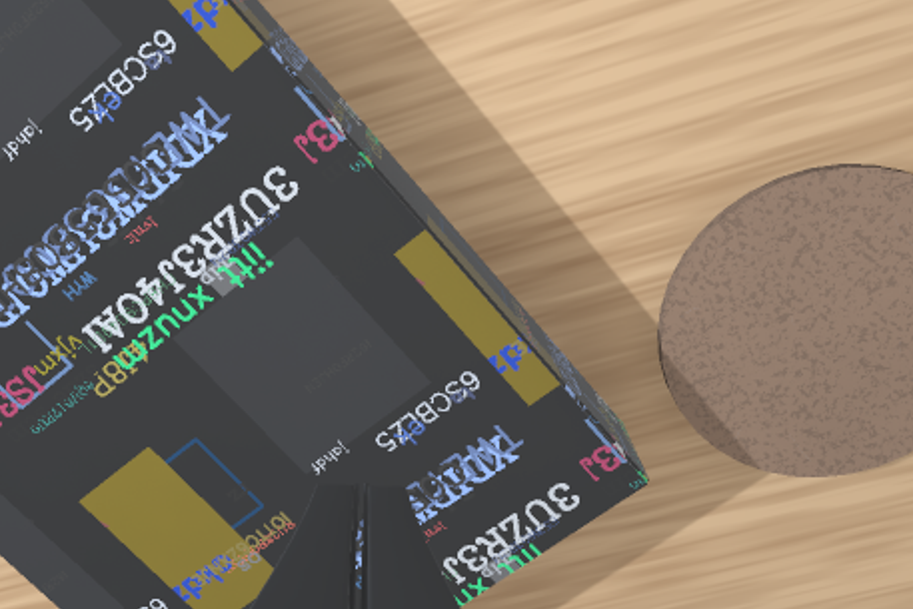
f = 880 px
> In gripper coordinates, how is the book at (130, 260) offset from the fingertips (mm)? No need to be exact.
65 to the left, then 14 up, then 94 forward
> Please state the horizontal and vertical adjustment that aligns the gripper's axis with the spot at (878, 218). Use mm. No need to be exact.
149 to the right, then 20 up
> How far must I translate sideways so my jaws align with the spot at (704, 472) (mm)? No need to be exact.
110 to the right
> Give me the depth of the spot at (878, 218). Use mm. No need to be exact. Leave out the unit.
256
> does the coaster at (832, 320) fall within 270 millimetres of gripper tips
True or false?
True.
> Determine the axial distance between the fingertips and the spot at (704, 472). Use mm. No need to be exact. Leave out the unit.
126
